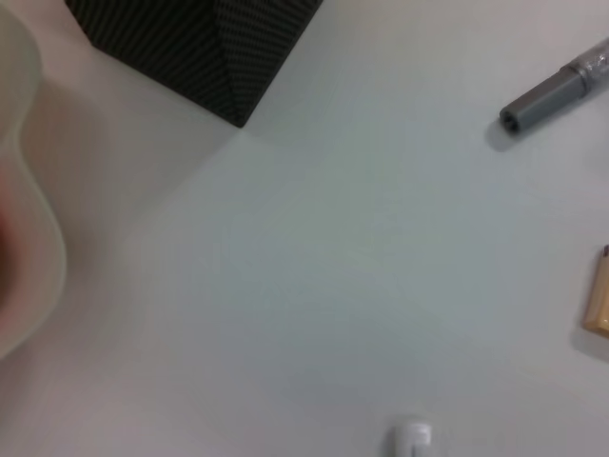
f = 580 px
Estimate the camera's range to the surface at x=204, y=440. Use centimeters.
about 20.3 centimeters
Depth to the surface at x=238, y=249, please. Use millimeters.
about 217 millimeters
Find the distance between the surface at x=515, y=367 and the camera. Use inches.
about 8.2 inches
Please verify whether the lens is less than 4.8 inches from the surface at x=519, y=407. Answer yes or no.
no
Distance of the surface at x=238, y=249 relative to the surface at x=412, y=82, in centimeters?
about 9.7 centimeters
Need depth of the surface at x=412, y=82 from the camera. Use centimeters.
about 23.3 centimeters
